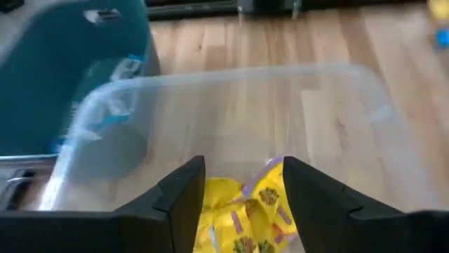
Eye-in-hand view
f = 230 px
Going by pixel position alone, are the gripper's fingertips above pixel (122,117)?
No
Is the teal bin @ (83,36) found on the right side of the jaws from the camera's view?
No
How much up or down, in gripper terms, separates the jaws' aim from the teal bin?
73 mm up
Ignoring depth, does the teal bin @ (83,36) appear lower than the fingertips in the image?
No
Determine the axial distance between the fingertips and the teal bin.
330 mm
